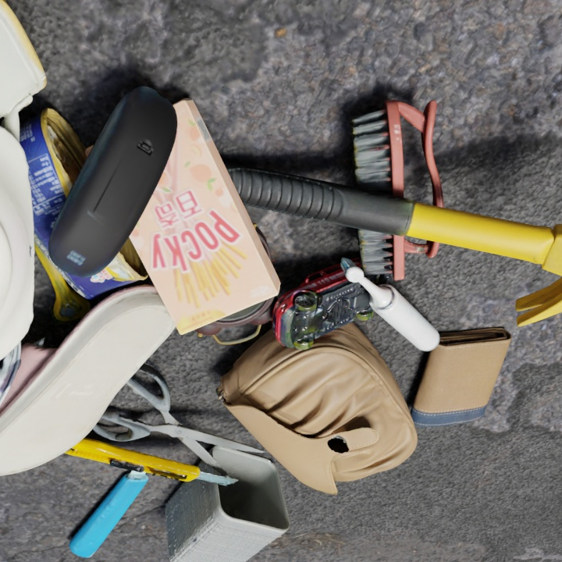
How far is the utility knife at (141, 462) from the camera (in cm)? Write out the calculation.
Opposite edges: (73, 446), (231, 483)
Physical span parallel to the image plane ≈ 16.1 cm
Apparent span = √((231 − 73)² + (483 − 446)²) = 162 px
Focal length ≈ 720 px
Depth = focal length × physical span / apparent span = 720 × 16.1 / 162 = 71.6 cm
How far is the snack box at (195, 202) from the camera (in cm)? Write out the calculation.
Opposite edges: (174, 107), (269, 302)
Physical span parallel to the image plane ≈ 16.1 cm
Apparent span = √((269 − 174)² + (302 − 107)²) = 217 px
Depth = focal length × physical span / apparent span = 720 × 16.1 / 217 = 53.4 cm
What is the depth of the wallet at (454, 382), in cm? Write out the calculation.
Opposite edges: (504, 328), (417, 425)
Physical span parallel to the image plane ≈ 13.6 cm
Apparent span = √((504 − 417)² + (425 − 328)²) = 130 px
Depth = focal length × physical span / apparent span = 720 × 13.6 / 130 = 75.3 cm
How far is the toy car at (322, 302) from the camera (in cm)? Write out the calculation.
Opposite edges: (275, 336), (368, 292)
Physical span parallel to the image plane ≈ 8.9 cm
Apparent span = √((368 − 275)² + (336 − 292)²) = 103 px
Depth = focal length × physical span / apparent span = 720 × 8.9 / 103 = 62.2 cm
